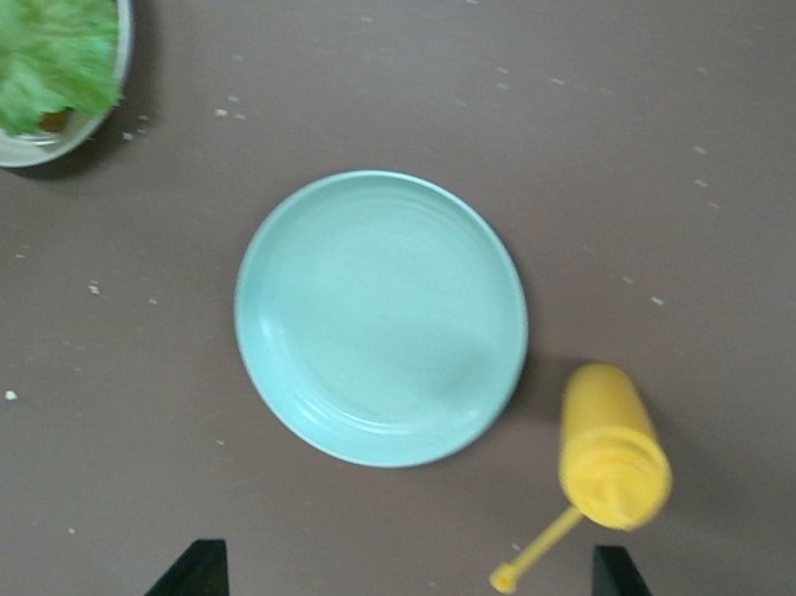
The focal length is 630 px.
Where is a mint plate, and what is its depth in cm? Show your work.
Position in the image: (381, 316)
Edges: (381, 171), (381, 467)
Apparent size = 467 - 171 = 296 px
Actual size ≈ 19.8 cm
Depth = focal length × actual size / apparent size = 630 × 19.8 / 296 = 42.1 cm
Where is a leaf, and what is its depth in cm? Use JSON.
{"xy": [26, 31], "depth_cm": 40.9}
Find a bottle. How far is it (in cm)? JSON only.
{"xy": [614, 445], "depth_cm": 27.7}
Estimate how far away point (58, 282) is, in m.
0.48
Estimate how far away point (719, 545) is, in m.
0.42
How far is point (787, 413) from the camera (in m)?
0.40
